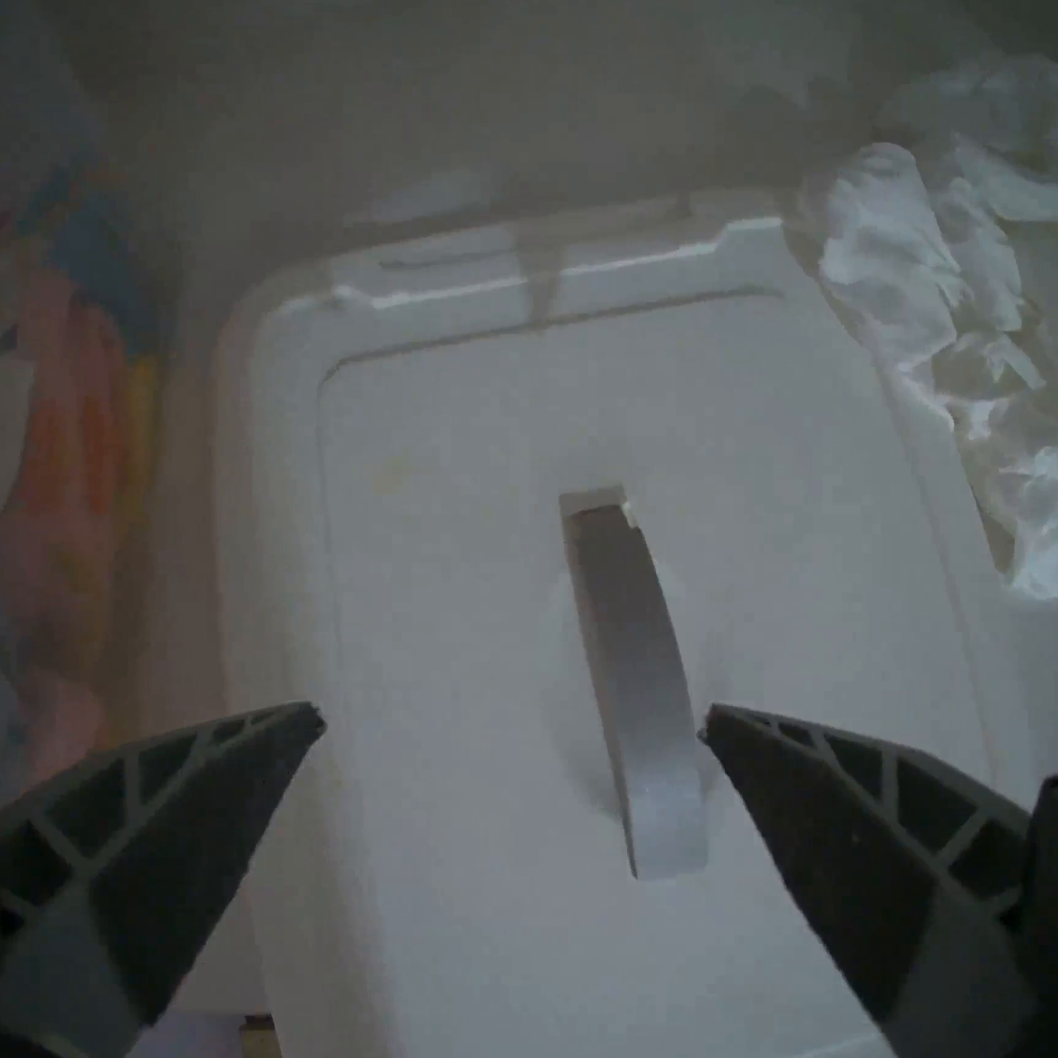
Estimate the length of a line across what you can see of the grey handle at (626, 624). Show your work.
True size ≈ 14.0 cm
Edge pixels: (597, 490), (681, 874)
Size in the image = √((681 − 597)² + (874 − 490)²) = 393 px
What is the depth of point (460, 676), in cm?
21.6
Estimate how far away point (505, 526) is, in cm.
22.7
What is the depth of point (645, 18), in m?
0.30
